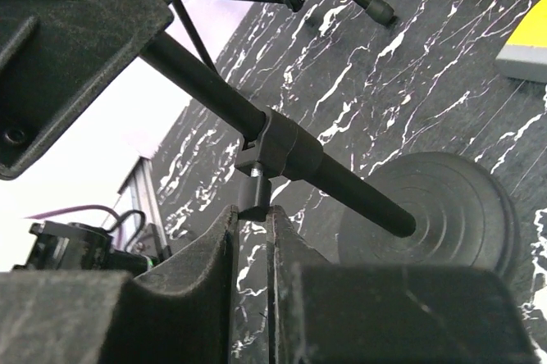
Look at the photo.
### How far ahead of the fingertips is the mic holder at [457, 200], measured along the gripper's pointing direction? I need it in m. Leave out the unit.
0.043

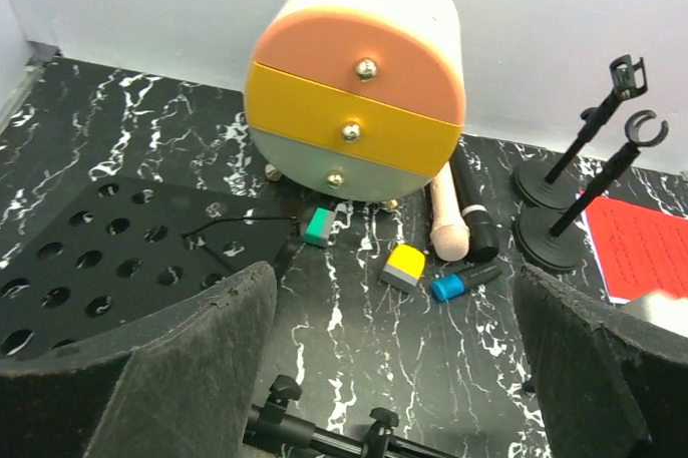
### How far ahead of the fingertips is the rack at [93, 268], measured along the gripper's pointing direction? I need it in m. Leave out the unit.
0.140

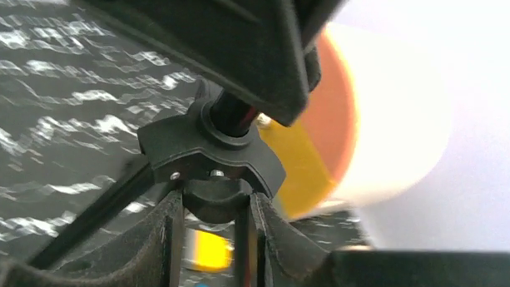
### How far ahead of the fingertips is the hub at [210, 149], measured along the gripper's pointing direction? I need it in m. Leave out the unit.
0.016

